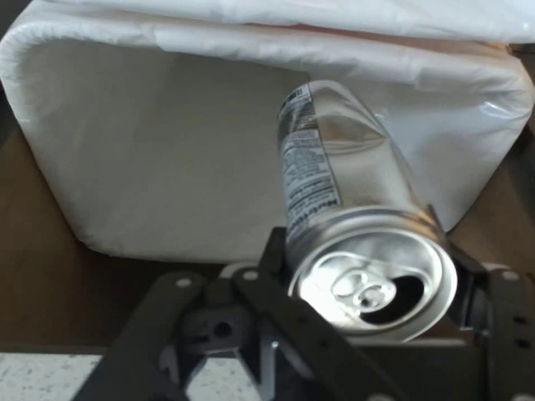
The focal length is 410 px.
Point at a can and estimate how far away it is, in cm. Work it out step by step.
Pixel: (356, 184)
Opposite edges: (286, 215), (429, 206)
Span in pixels = √((429 − 286)² + (215 − 206)²) = 143 px
Actual span ≈ 5.0 cm
Depth = focal length × actual span ÷ span in pixels = 410 × 5.0 ÷ 143 = 14.3 cm
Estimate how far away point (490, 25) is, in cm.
24.5
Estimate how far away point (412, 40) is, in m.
0.257
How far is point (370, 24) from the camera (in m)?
0.240
